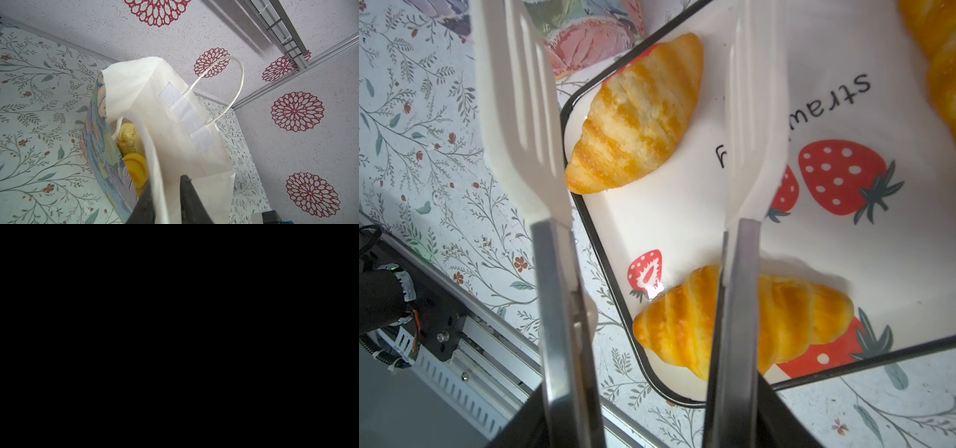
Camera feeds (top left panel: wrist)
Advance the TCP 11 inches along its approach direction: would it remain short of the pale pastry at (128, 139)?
no

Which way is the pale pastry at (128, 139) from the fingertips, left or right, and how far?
Maybe 93 millimeters left.

